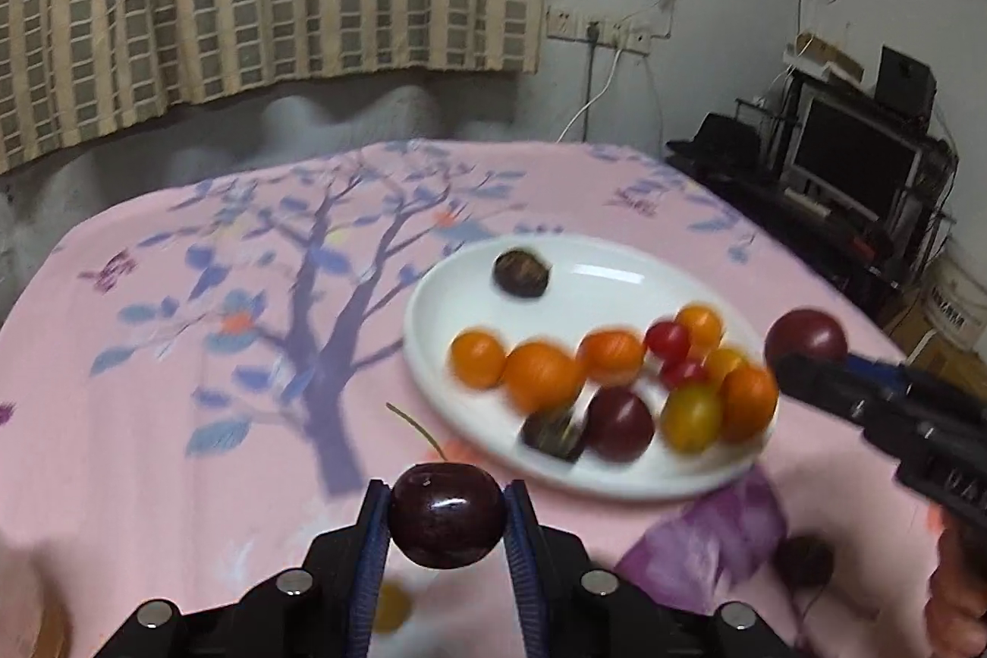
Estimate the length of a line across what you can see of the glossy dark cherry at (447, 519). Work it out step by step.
Actual size ≈ 2.9 cm
Endpoints: (447, 461), (447, 569)
Size in the image = 569 - 461 = 108 px
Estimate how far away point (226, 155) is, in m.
0.869
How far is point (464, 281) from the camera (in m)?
0.346
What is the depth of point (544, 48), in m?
0.927
